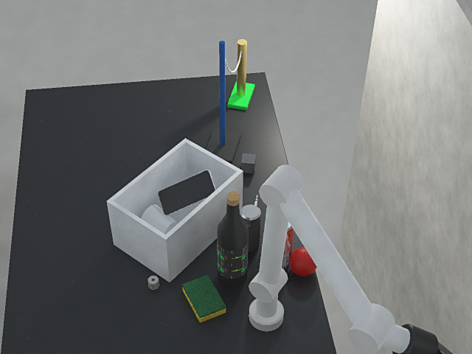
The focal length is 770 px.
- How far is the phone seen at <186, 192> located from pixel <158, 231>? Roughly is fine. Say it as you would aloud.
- Nineteen centimetres
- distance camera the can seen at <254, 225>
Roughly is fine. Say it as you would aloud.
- One hundred ninety-six centimetres
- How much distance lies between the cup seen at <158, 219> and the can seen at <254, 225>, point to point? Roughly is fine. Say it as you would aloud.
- Twenty-six centimetres
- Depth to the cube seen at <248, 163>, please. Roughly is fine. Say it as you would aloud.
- Two hundred twenty-one centimetres
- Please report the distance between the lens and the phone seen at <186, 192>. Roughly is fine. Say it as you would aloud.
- Two hundred two centimetres
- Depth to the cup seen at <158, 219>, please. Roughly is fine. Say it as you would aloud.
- Two hundred two centimetres
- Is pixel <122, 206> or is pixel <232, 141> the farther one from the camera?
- Pixel <232, 141>
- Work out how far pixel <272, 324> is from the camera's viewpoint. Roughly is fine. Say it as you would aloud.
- One hundred eighty-four centimetres
